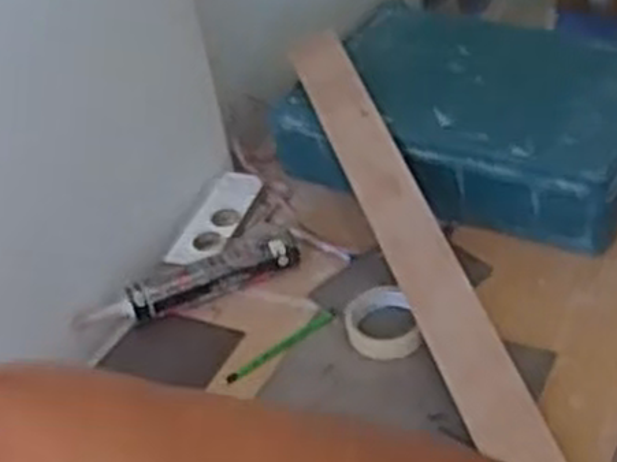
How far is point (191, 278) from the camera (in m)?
1.290
